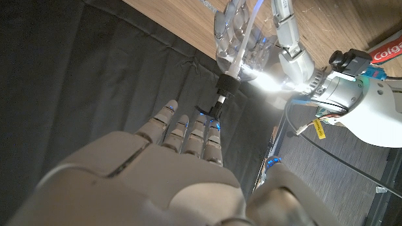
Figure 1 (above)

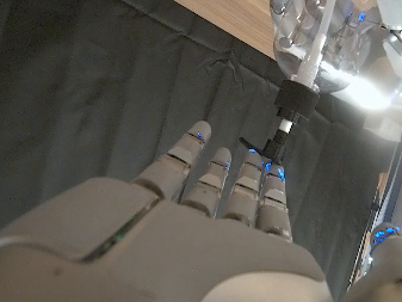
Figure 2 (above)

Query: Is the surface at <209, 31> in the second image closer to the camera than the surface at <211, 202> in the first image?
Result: no
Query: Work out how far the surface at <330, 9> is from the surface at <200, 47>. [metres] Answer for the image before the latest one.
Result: 0.447 m
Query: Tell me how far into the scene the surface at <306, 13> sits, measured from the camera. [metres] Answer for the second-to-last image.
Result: 0.305 m
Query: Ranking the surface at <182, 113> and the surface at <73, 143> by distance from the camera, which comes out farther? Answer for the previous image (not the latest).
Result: the surface at <182, 113>
